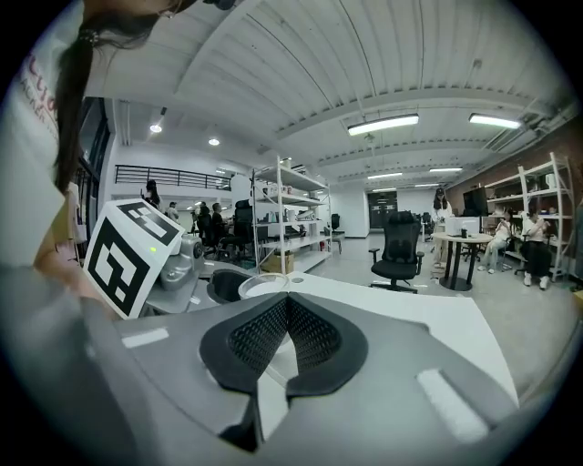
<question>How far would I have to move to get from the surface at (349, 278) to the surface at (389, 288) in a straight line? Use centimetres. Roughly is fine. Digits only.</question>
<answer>74</answer>
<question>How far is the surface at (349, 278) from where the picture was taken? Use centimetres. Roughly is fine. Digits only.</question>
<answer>193</answer>
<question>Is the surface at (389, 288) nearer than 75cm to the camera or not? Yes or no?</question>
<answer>No</answer>
